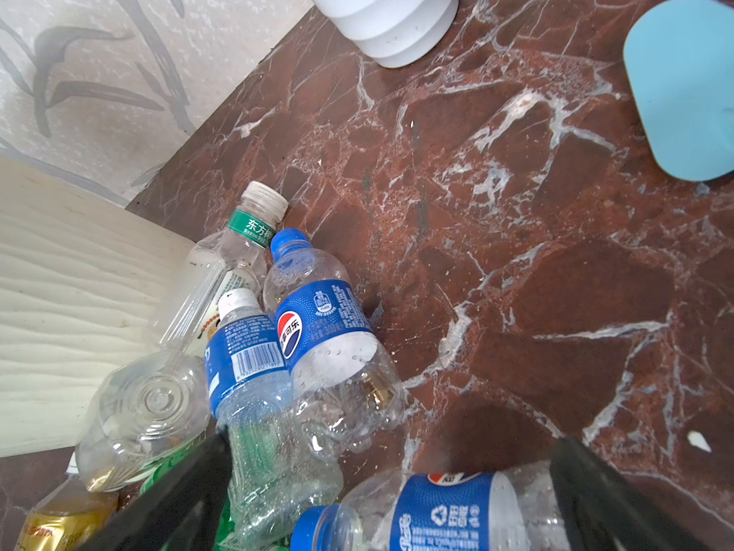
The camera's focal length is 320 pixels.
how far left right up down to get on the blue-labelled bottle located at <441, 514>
Move 2.3 cm to the right and 5.2 cm down to align with the blue-labelled bottle located at <441, 514>.
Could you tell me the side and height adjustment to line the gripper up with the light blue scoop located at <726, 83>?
Approximately 16.8 cm to the right and 9.0 cm up.
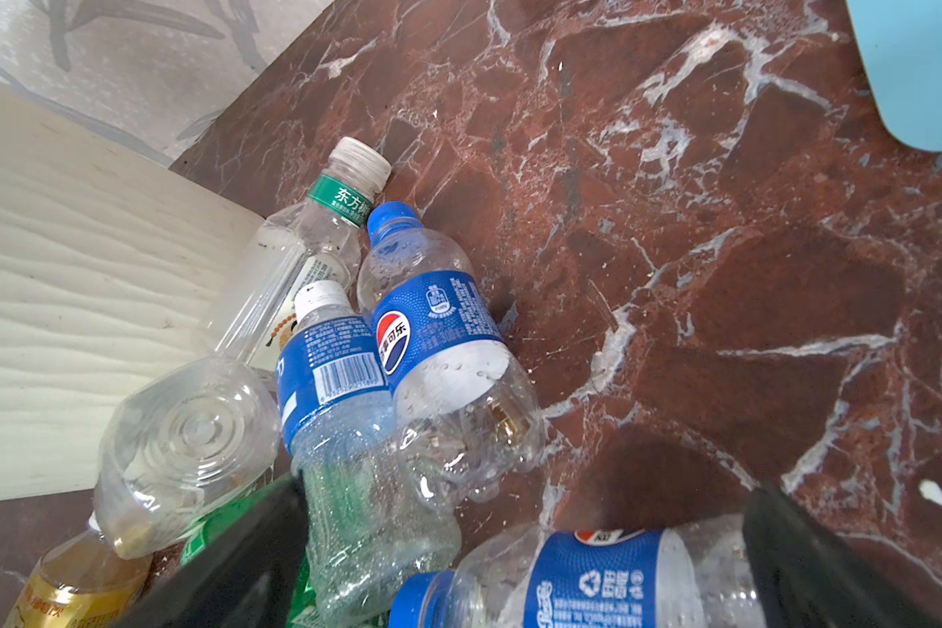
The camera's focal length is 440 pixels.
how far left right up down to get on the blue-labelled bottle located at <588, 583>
Move 2.2 cm to the right and 5.4 cm down to align with the blue-labelled bottle located at <588, 583>.
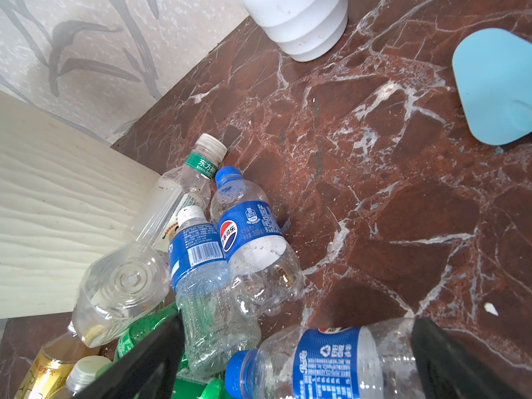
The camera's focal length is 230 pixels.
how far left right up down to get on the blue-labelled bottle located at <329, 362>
Move 2.2 cm to the right and 5.7 cm down to align with the blue-labelled bottle located at <329, 362>.
